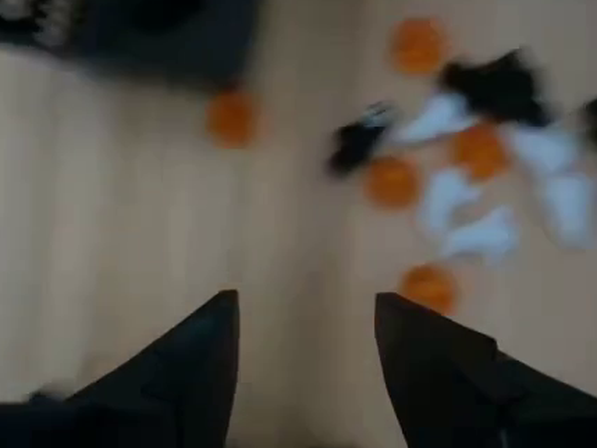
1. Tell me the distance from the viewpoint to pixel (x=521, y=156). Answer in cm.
19.6 centimeters.
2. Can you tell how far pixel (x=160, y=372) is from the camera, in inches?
2.5 inches.
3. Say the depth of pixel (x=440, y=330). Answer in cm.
8.4 centimeters.
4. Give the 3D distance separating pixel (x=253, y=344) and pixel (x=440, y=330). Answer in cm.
12.5 centimeters.
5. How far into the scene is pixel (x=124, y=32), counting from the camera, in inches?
8.5 inches.
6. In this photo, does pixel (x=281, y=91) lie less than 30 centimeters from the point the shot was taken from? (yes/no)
Yes.
